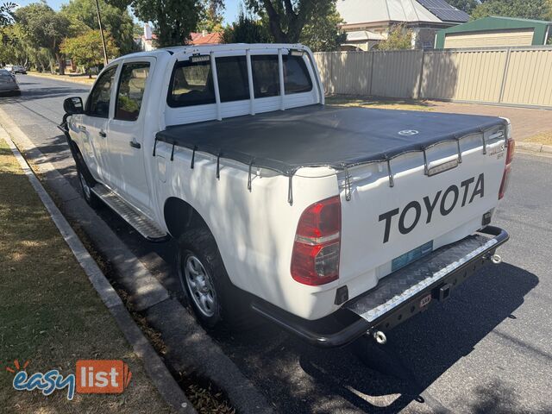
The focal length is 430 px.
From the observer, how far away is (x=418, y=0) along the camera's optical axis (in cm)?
4756

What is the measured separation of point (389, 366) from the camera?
303 centimetres

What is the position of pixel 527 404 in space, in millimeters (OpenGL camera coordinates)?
(1579, -1237, -2691)

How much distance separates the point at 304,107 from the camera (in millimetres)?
5012

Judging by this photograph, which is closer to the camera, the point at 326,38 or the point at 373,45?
the point at 326,38

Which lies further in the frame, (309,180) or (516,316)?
(516,316)

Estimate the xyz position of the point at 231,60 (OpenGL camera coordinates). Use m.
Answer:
(-0.44, 1.46, -4.27)

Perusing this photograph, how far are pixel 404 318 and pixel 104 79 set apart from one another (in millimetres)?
4263

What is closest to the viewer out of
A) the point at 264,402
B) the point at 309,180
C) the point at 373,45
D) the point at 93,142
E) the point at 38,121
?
the point at 309,180

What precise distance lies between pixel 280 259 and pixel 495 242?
1.88 meters

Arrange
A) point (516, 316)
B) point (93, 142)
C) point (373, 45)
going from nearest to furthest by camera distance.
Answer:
point (516, 316), point (93, 142), point (373, 45)

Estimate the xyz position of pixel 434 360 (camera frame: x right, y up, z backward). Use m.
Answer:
(1.15, -1.11, -3.10)

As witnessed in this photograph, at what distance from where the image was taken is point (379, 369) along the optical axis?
9.93ft

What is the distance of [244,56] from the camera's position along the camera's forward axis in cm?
435

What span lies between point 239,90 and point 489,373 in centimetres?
330

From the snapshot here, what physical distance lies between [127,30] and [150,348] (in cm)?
5650

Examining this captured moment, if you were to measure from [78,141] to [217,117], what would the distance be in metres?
2.84

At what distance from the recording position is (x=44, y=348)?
3.15 m

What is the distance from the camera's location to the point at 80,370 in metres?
2.98

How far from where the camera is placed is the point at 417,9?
44812 mm

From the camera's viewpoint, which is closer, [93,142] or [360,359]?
[360,359]

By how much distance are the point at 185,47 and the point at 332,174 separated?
2.50 meters

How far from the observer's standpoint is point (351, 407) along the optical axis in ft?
8.96
